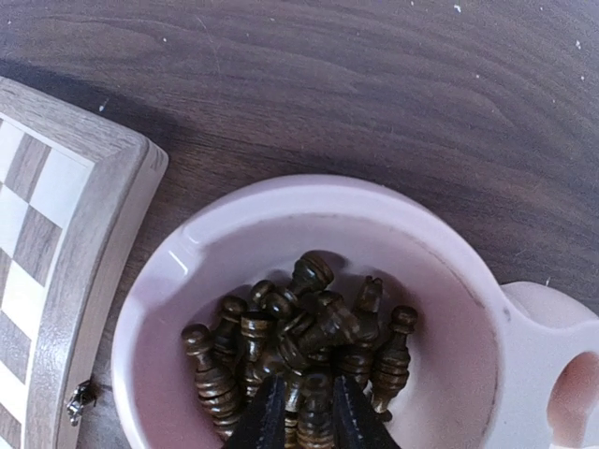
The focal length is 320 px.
<question>Could you estimate how far the point at [538, 23] is from the camera? Round it.</question>
<answer>16 cm.</answer>
<question>Which is closer to where the photo was taken from, the point at [461, 349] or the point at [412, 46]?</question>
<answer>The point at [461, 349].</answer>
<question>Is the point at [469, 68] farther from the camera than the point at [541, 412], or is it the other way around?</question>
<answer>The point at [469, 68].</answer>
